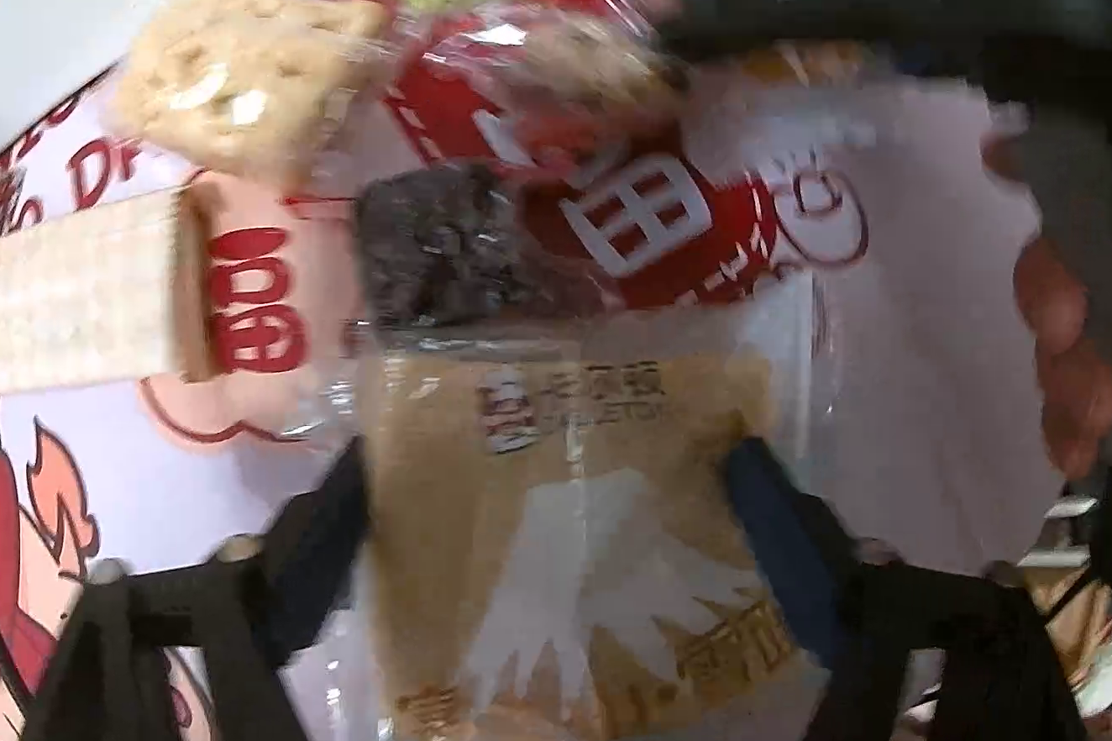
Question: Find a dark brownie. Give the pixel, then the depth in centimetres.
Answer: (435, 244), 11.6 cm

